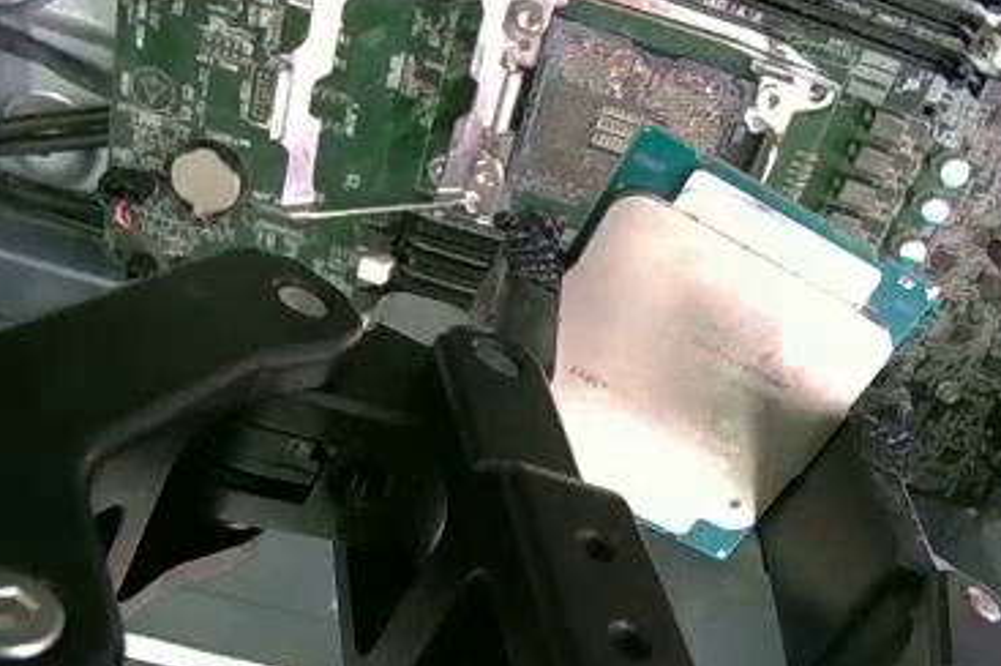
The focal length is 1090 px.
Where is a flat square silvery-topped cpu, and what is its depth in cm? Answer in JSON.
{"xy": [718, 361], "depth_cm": 14.1}
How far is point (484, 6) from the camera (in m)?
0.28
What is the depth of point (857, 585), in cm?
13.1
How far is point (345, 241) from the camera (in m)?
0.33
